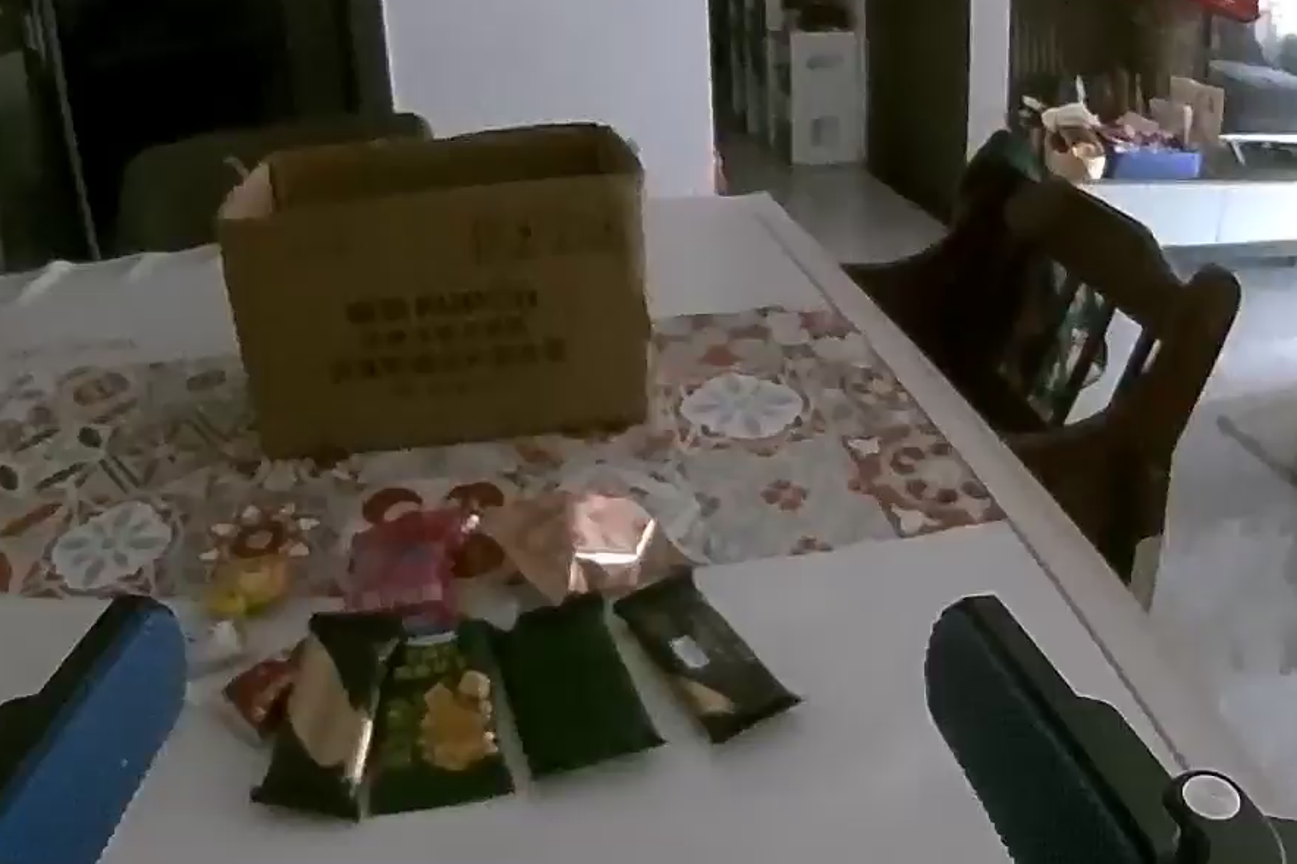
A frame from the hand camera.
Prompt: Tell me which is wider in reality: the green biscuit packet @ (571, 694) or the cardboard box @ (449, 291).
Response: the cardboard box

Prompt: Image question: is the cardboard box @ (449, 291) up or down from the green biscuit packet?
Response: up

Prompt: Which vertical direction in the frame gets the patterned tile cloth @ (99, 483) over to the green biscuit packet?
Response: down

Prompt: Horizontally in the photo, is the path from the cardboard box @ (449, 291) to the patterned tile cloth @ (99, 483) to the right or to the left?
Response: left

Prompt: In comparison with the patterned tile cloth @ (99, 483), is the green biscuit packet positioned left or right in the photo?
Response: right

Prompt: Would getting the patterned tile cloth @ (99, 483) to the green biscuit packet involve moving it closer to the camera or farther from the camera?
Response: closer

